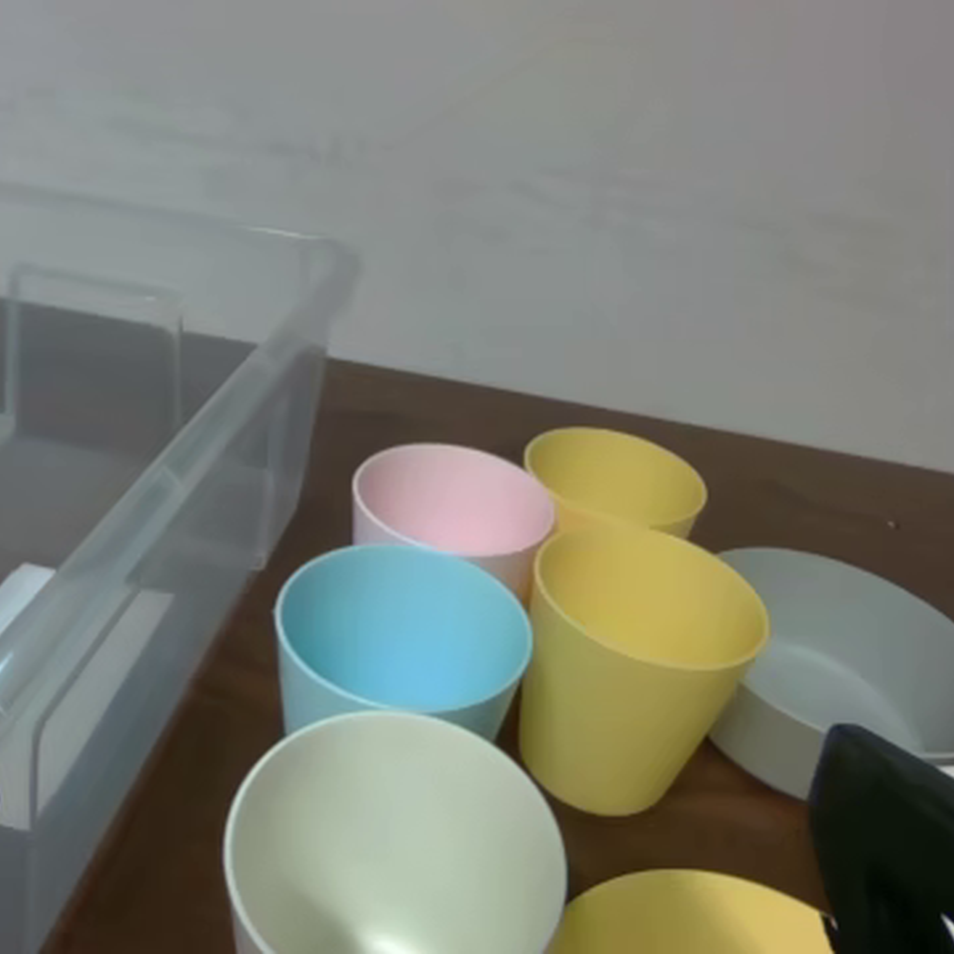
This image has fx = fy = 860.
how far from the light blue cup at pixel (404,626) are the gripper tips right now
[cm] approx. 20.2 cm
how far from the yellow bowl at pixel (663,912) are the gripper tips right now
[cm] approx. 17.6 cm
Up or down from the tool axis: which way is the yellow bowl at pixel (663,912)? down
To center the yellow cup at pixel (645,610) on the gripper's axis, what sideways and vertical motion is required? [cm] right by 9.5 cm, down by 10.9 cm
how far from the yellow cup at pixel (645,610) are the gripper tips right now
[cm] approx. 24.8 cm
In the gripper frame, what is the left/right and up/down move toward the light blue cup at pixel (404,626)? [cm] right by 0.5 cm, down by 10.0 cm
